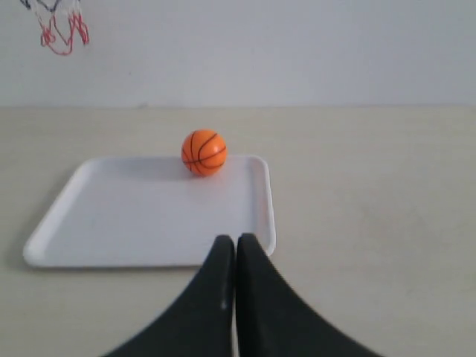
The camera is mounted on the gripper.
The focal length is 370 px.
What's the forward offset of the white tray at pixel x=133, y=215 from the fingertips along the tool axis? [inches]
Something like 11.1 in.

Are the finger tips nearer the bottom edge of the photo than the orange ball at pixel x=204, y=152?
Yes.

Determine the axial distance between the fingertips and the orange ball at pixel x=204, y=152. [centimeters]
The orange ball at pixel x=204, y=152 is 33.0 cm ahead.

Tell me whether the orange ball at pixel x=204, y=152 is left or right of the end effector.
I'm going with left.

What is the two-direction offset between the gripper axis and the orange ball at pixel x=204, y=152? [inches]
Shift 1.4 in left and 2.9 in down.

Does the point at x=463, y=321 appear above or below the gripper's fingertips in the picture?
In the picture, the point at x=463, y=321 is below the gripper's fingertips.

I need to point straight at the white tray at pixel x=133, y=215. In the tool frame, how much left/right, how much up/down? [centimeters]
It's 11.7 cm left and 13.5 cm down in the gripper's frame.

